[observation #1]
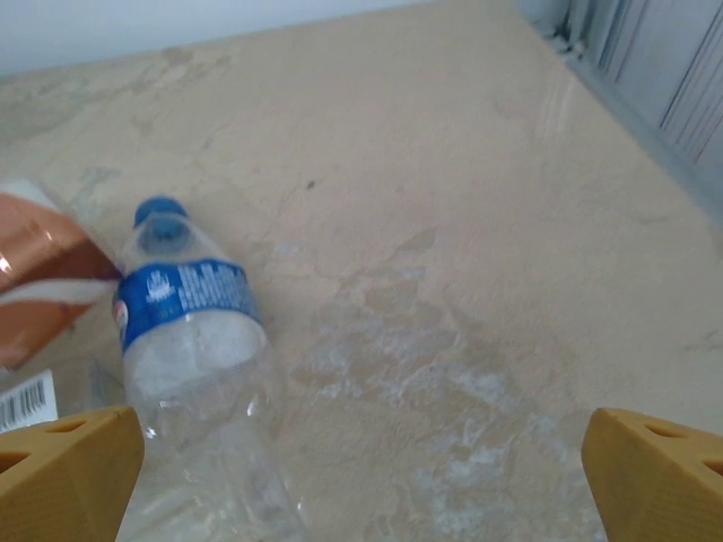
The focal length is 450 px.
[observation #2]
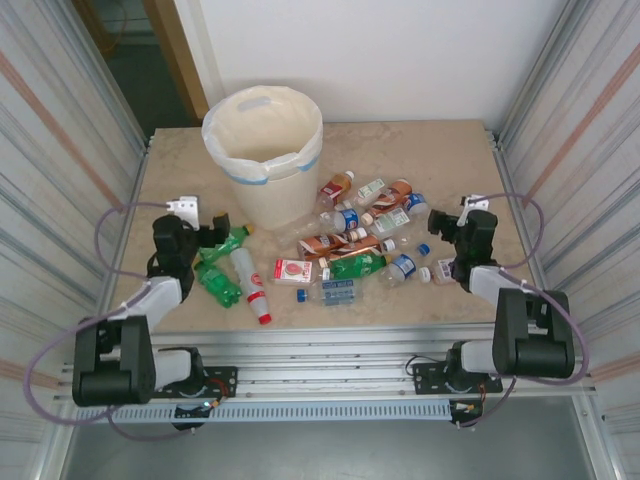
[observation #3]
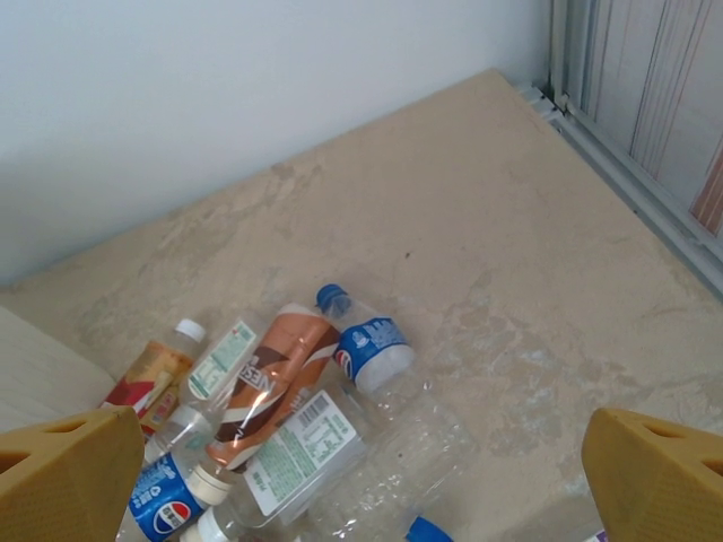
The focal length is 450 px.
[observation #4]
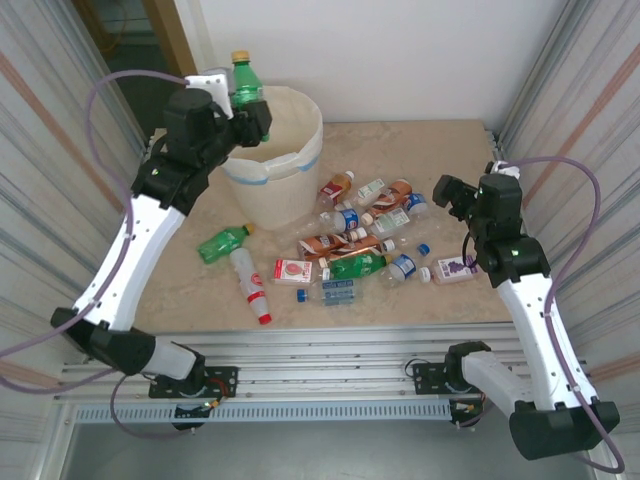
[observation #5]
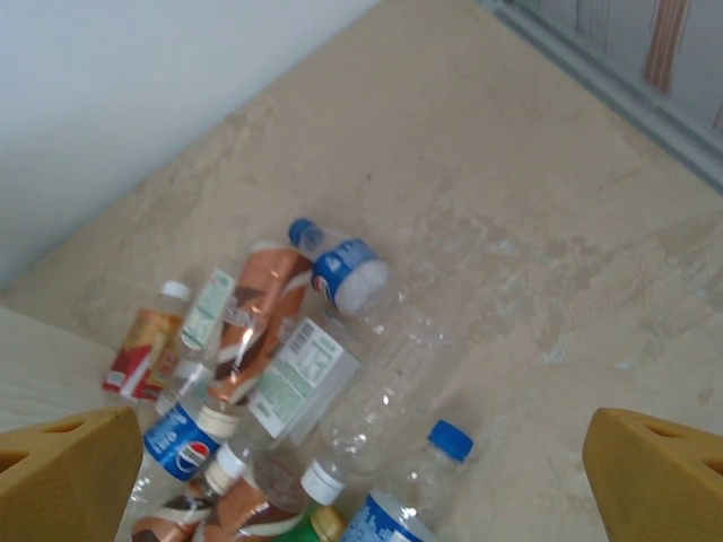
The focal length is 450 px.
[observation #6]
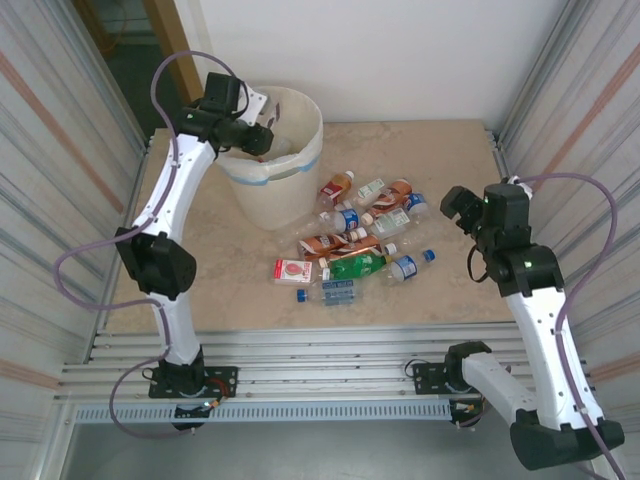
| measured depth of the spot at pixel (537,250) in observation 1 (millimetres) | 246 |
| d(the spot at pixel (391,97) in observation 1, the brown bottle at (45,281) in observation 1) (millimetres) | 274 |
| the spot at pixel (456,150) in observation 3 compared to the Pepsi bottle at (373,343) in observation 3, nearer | Pepsi bottle at (373,343) in observation 3 |
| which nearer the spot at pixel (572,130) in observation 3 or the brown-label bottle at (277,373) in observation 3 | brown-label bottle at (277,373) in observation 3 |
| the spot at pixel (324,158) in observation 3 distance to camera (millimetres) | 623 |
